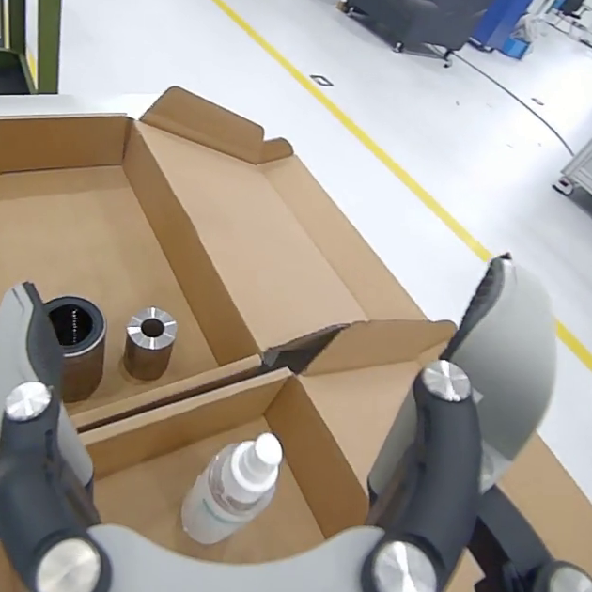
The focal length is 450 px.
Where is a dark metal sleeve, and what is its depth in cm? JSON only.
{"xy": [77, 350], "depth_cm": 30.8}
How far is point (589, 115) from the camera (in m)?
4.263
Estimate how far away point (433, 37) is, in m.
3.473
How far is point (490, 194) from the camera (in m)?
2.229
